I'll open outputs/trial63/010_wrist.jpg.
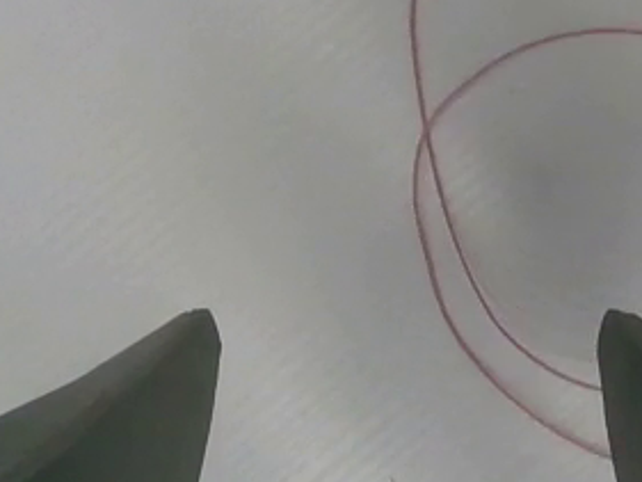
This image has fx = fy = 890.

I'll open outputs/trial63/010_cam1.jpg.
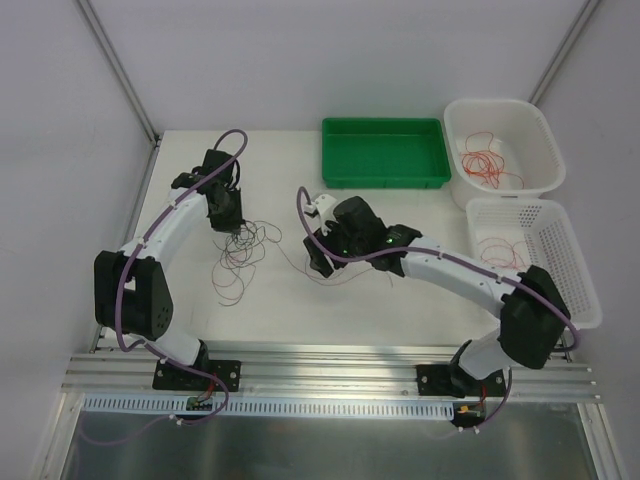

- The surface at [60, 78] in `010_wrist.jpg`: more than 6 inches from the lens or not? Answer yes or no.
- yes
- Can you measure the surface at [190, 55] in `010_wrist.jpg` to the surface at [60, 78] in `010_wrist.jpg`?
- about 1.8 inches
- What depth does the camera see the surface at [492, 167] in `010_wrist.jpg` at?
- about 10.5 inches
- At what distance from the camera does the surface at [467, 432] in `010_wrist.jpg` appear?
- about 10.8 inches
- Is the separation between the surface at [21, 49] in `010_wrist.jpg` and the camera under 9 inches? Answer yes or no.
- no
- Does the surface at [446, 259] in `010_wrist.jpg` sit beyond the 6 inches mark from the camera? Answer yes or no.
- yes
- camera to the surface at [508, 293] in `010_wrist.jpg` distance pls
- about 10.6 inches
